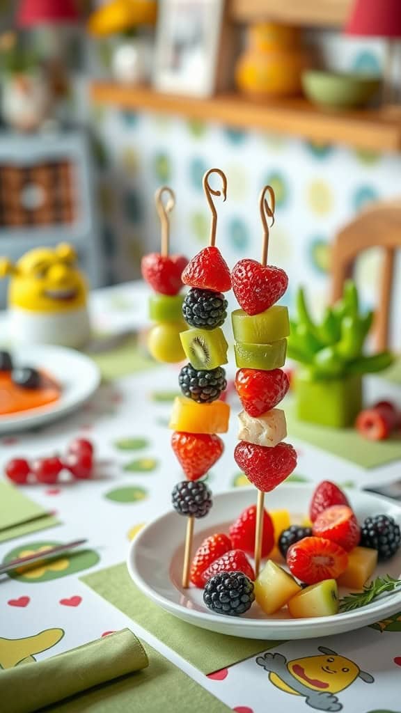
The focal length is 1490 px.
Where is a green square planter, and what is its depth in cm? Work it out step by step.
Position in the image: (328, 400)
Edge pixels: (295, 397), (361, 402)
Size in pixels = √((361 − 295)² + (402 − 397)²) = 66 px
Physical size ≈ 4.8 cm
Depth = focal length × physical size ÷ size in pixels = 1490 × 4.8 ÷ 66 = 108.4 cm
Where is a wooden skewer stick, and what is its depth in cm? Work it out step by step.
Position in the image: (210, 242)
Edge pixels: (184, 588), (216, 168)
Size in pixels = √((216 − 184)² + (588 − 168)²) = 421 px
Physical size ≈ 22.8 cm
Depth = focal length × physical size ÷ size in pixels = 1490 × 22.8 ÷ 421 = 80.7 cm
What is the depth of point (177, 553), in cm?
86.2
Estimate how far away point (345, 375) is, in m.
1.076
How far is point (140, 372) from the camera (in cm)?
119.9
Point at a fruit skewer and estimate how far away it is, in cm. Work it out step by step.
Position in the image: (200, 377)
Edge pixels: (186, 585), (215, 168)
Size in pixels = √((215 − 186)² + (585 − 168)²) = 418 px
Physical size ≈ 22.8 cm
Depth = focal length × physical size ÷ size in pixels = 1490 × 22.8 ÷ 418 = 81.3 cm
